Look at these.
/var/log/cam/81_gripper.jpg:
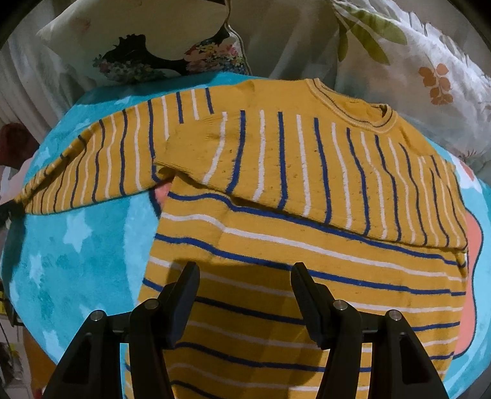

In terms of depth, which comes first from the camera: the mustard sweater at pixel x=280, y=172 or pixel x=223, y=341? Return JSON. {"estimate": "pixel x=223, y=341"}
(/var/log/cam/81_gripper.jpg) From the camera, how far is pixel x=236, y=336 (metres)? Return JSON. {"estimate_m": 0.118}
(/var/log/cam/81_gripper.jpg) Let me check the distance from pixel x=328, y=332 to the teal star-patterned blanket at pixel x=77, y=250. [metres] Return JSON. {"estimate_m": 0.251}
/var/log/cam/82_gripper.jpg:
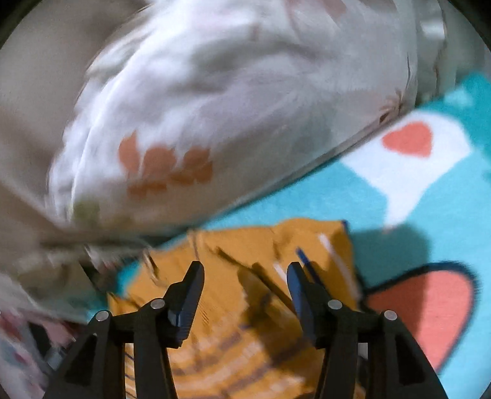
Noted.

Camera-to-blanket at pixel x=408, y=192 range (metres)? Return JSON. {"estimate_m": 0.128}
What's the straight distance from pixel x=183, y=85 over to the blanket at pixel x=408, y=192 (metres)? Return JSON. {"estimate_m": 0.186}
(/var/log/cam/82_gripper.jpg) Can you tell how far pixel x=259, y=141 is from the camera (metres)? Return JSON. {"estimate_m": 0.124}
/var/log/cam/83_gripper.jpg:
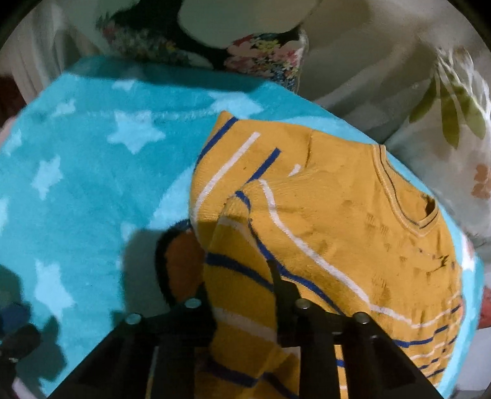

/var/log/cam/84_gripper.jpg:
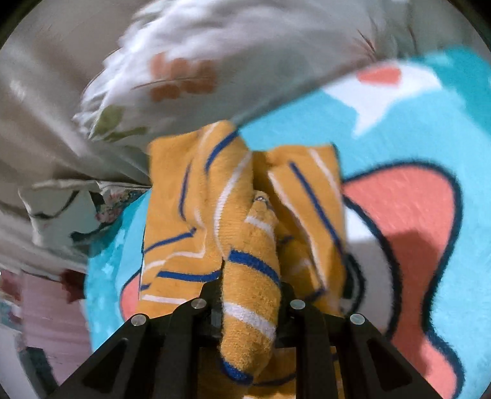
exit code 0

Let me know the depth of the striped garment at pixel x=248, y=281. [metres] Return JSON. {"estimate_m": 0.073}
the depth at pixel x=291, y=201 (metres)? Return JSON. {"estimate_m": 0.140}
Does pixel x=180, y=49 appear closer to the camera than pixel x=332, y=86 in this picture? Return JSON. {"estimate": true}
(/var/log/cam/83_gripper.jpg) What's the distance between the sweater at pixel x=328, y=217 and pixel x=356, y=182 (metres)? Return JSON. {"estimate_m": 0.058}
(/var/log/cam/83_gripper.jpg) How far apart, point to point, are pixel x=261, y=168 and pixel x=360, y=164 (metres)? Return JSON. {"estimate_m": 0.110}
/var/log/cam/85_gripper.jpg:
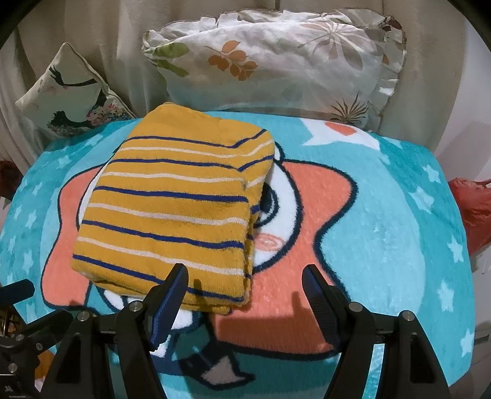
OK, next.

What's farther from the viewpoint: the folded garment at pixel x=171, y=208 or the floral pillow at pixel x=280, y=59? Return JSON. {"estimate": "floral pillow"}
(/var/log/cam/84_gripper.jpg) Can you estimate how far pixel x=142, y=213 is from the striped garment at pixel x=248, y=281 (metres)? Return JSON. {"estimate_m": 0.338}
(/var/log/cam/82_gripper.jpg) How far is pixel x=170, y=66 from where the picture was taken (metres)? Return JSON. {"estimate_m": 0.080}
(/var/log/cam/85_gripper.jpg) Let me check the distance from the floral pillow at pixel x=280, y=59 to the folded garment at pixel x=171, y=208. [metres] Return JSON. {"estimate_m": 0.277}
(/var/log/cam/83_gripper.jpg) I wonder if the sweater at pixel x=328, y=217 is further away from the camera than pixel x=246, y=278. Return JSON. {"estimate": true}
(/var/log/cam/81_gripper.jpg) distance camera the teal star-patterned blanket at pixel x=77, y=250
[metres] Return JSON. {"estimate_m": 0.163}
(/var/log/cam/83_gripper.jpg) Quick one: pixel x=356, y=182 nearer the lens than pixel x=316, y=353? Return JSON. {"estimate": false}
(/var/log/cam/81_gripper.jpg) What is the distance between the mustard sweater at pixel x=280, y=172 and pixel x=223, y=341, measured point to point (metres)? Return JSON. {"estimate_m": 0.144}
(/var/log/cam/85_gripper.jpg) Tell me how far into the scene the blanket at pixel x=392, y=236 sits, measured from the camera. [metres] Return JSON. {"estimate_m": 0.192}
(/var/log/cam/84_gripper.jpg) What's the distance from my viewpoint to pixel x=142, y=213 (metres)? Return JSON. {"estimate_m": 0.345}
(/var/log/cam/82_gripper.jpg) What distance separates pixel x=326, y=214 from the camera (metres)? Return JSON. {"estimate_m": 0.169}
